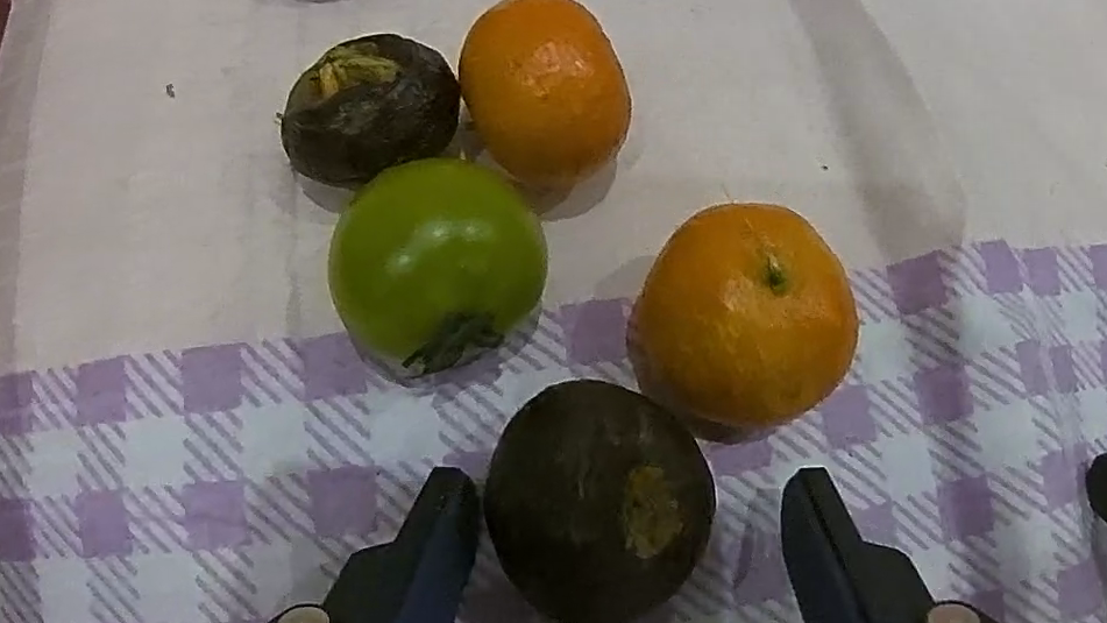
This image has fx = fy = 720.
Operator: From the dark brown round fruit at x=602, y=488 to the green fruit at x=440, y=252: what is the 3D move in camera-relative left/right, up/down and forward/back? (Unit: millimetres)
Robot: 24mm to the left / 35mm up / 1mm forward
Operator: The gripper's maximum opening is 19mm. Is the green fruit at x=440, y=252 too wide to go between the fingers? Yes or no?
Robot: yes
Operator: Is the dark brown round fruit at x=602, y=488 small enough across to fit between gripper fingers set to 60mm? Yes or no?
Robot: yes
